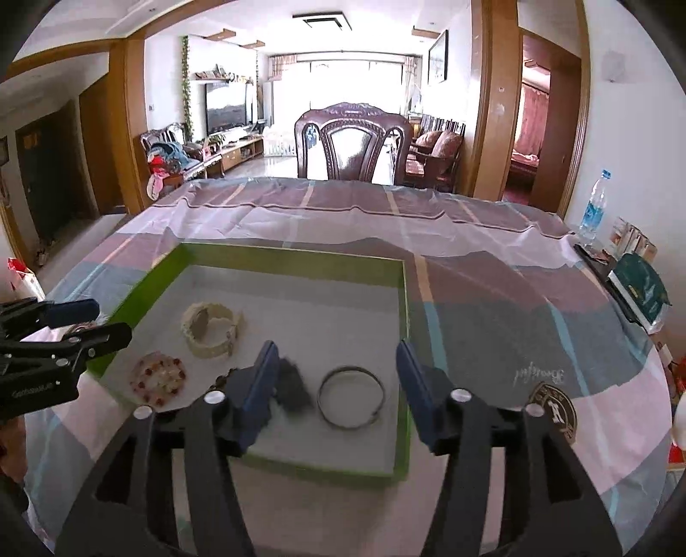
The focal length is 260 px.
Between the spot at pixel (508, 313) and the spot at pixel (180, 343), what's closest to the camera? The spot at pixel (180, 343)
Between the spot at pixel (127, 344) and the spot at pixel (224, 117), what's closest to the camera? The spot at pixel (127, 344)
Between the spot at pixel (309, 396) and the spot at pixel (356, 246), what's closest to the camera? The spot at pixel (309, 396)
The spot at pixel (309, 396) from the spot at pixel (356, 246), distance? 10.0 inches
